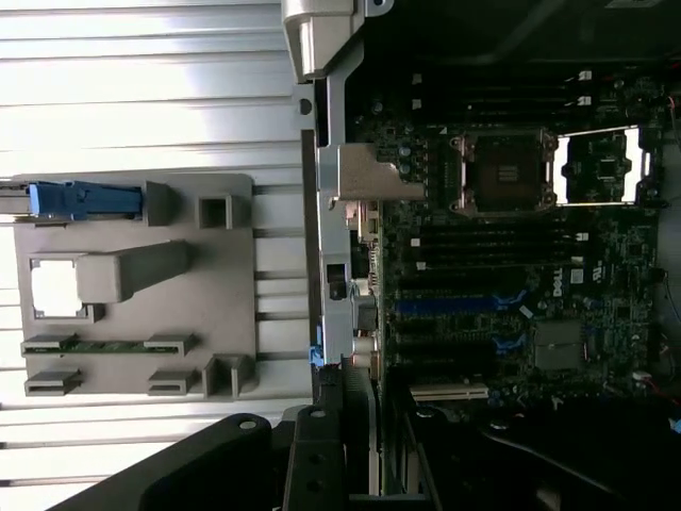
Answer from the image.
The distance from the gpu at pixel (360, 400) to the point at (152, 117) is 350 mm.
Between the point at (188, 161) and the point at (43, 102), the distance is 142 mm.
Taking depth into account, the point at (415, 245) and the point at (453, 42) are 161 mm apart.
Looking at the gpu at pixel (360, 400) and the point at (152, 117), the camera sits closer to the gpu at pixel (360, 400).
